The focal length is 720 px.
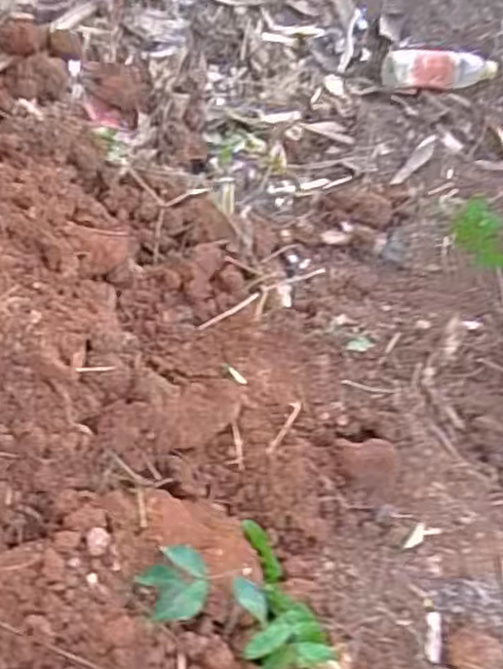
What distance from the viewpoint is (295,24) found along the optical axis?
4.362ft

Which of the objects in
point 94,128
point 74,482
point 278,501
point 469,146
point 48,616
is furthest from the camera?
point 469,146

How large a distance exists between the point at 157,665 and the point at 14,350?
294 mm

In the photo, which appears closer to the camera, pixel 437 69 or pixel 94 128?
pixel 94 128

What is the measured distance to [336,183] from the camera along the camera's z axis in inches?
43.96

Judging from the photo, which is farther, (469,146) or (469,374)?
(469,146)

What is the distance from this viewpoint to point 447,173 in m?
1.16

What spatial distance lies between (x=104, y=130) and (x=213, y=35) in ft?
0.95

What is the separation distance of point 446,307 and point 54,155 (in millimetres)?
551

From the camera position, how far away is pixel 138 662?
0.55m

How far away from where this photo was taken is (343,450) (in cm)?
72.9

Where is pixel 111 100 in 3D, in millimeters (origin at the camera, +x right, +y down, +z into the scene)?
(-219, -364, 1126)

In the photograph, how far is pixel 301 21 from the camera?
134.1 centimetres

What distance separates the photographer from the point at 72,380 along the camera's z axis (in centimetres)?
67.0

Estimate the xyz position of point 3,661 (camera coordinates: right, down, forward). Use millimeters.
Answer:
(-198, 262, 556)

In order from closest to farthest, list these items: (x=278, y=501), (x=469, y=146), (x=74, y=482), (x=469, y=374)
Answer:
1. (x=74, y=482)
2. (x=278, y=501)
3. (x=469, y=374)
4. (x=469, y=146)

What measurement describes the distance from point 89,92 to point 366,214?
474 mm

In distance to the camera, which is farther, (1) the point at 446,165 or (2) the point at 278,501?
(1) the point at 446,165

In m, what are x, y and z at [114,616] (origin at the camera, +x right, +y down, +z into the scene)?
(-0.108, 0.223, 0.557)

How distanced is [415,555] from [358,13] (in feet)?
3.42

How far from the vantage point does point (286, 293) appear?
3.010ft

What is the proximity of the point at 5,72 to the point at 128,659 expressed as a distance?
2.965ft

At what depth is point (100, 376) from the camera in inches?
26.73
